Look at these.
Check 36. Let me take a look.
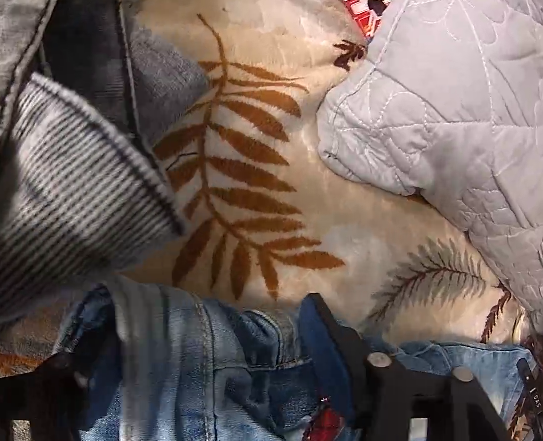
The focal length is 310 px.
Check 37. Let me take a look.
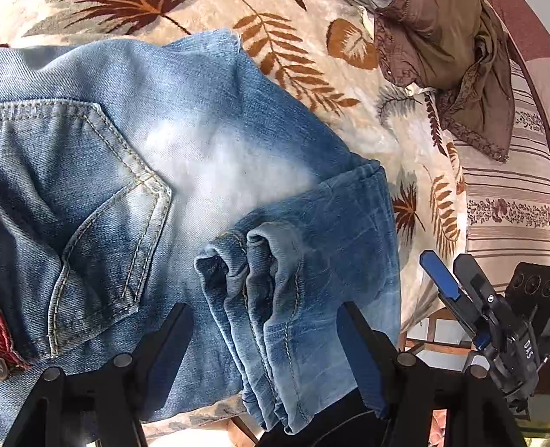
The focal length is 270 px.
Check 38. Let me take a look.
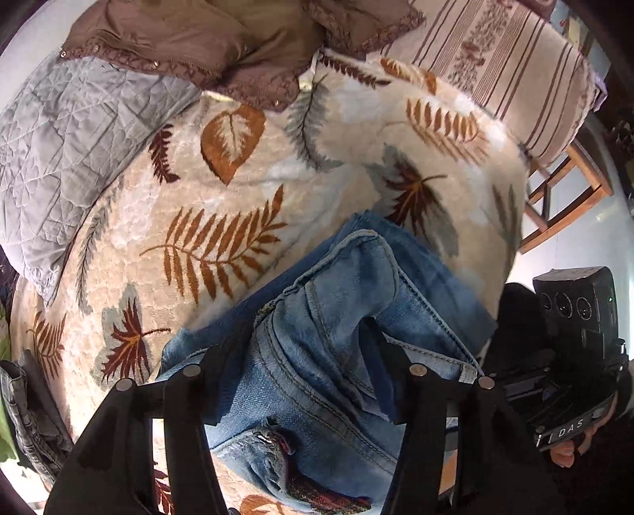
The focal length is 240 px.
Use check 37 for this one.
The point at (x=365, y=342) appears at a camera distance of 9 centimeters.
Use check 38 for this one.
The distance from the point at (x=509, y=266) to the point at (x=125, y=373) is 50 centimeters.
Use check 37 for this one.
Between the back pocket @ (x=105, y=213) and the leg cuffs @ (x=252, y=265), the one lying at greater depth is the leg cuffs.
